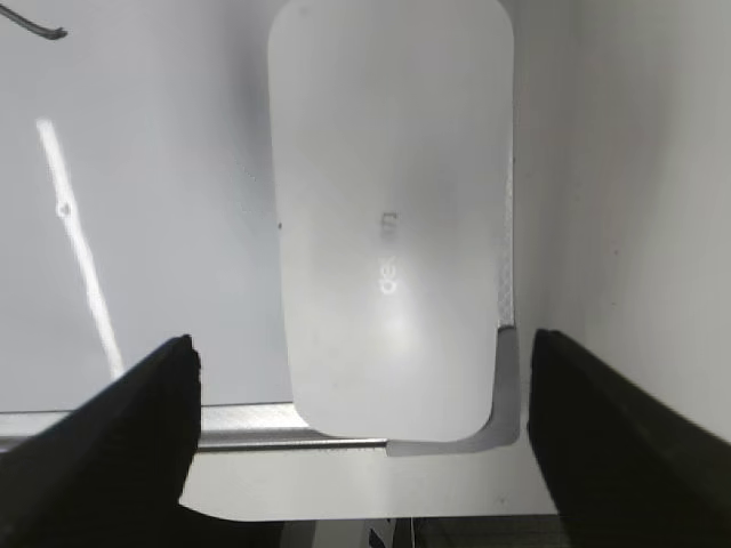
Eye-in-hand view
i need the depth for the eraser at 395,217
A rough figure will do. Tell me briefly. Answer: 16 cm from the camera.
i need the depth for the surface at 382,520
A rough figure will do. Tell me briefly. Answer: 24 cm from the camera.
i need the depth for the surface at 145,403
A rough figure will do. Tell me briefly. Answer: 9 cm from the camera.
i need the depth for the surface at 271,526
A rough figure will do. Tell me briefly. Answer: 25 cm from the camera.
